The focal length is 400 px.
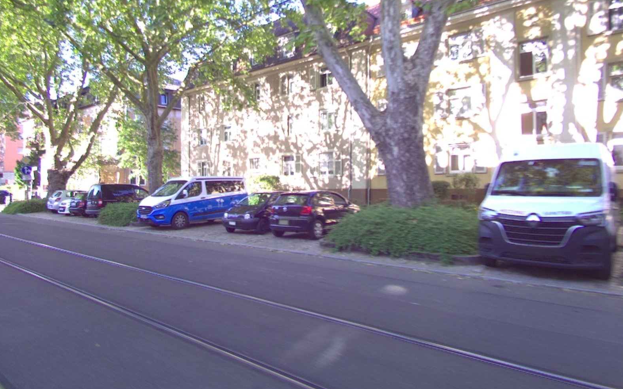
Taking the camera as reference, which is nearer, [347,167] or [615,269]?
[615,269]

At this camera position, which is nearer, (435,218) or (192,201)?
(435,218)

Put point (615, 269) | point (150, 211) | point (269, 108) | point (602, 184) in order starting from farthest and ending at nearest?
point (269, 108)
point (150, 211)
point (602, 184)
point (615, 269)

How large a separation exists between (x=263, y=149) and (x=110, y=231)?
15.4 metres

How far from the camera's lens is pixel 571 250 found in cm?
666

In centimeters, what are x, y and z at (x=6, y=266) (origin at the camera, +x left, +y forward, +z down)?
(617, 759, 142)

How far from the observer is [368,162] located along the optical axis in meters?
24.7

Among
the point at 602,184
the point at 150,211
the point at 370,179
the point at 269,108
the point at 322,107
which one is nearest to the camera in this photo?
the point at 602,184

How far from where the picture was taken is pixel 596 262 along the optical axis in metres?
6.53

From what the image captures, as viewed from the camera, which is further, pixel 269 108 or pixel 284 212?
pixel 269 108

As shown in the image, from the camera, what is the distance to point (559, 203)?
701cm

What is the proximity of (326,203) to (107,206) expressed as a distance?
11611 mm

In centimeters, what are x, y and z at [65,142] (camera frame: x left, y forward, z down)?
(1744, 2659, -357)

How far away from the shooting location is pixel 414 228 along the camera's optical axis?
900cm

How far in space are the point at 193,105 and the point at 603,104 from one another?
1146 inches

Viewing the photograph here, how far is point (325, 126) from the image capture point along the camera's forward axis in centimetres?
2690

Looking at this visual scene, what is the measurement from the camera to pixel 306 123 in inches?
1076

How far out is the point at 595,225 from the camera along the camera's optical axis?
6.72 meters

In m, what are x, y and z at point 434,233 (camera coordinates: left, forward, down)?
(-2.60, 8.68, 0.80)

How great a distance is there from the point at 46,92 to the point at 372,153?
22.5m

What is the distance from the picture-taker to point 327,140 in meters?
26.3

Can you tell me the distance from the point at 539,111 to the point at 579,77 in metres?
1.98

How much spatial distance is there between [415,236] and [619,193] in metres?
3.54
